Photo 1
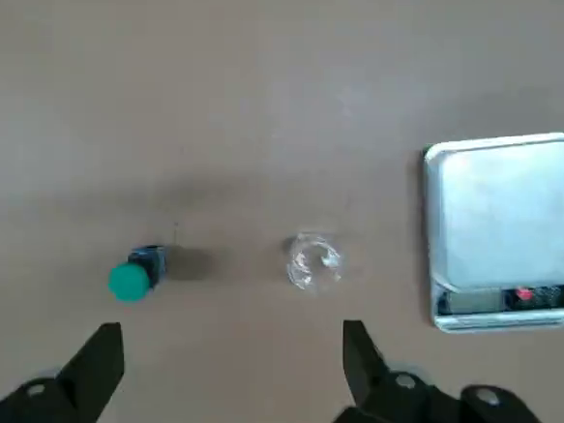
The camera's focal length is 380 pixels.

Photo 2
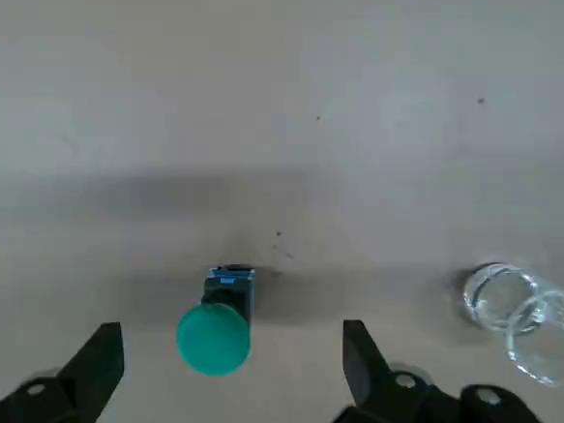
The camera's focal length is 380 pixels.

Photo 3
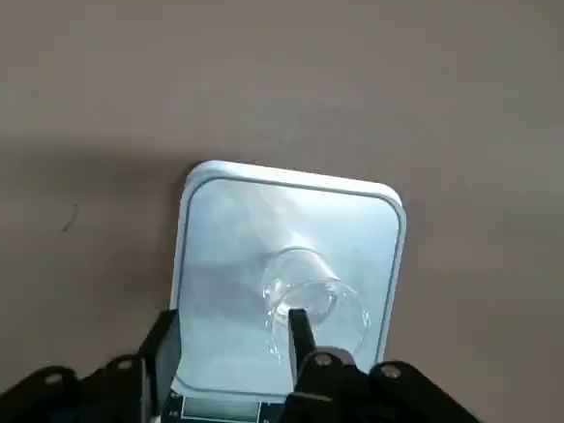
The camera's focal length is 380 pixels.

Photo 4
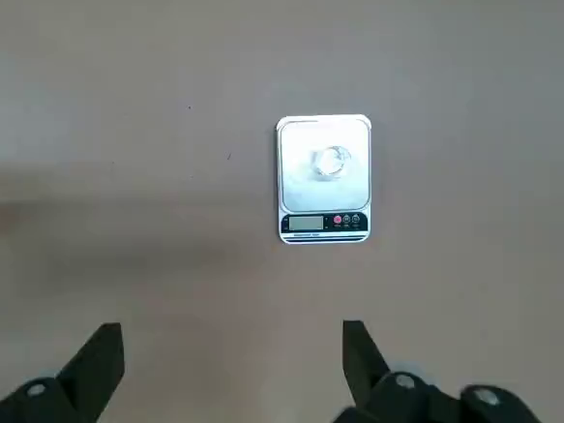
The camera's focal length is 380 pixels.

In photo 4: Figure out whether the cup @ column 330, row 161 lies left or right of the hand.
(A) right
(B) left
A

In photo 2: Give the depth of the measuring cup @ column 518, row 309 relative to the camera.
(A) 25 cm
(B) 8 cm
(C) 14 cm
A

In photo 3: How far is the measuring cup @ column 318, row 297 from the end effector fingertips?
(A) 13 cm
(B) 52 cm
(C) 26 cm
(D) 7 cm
D

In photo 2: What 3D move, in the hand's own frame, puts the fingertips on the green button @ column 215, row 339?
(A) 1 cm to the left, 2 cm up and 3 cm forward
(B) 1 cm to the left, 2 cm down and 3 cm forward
B

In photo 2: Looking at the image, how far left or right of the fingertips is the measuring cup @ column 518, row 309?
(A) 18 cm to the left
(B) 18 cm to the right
B

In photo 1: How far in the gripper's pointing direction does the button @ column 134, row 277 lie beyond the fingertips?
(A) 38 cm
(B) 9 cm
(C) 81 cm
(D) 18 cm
D

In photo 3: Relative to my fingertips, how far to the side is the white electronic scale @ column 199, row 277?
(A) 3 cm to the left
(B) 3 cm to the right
A

